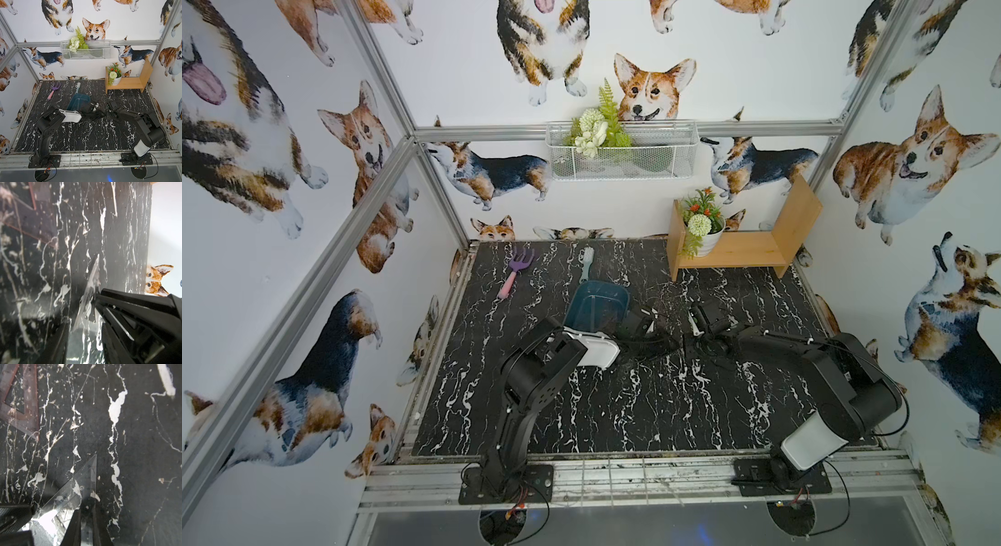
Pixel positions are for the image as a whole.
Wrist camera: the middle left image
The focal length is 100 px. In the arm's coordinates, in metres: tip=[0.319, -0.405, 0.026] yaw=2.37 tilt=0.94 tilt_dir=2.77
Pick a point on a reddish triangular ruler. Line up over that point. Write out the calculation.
Reddish triangular ruler: at (22, 218)
Spot straight below the gripper: (73, 321)
Offset right in the image ≈ -0.040 m
Offset up in the image ≈ 0.085 m
Image right, in the arm's axes = (cos(yaw), sin(yaw)) = (cos(2.37), sin(2.37)) = (-0.717, 0.697)
Image up, in the arm's axes = (-sin(yaw), cos(yaw)) = (-0.697, -0.717)
Move = offset right × image right + offset up × image up = -0.040 × (-0.717, 0.697) + 0.085 × (-0.697, -0.717) = (-0.031, -0.089) m
Target = tip + move = (0.319, -0.405) + (-0.031, -0.089) = (0.288, -0.494) m
Length of the move = √((-0.031)² + (-0.089)²) = 0.094 m
Already lined up (within 0.02 m)? 0.094 ≥ 0.02, so no
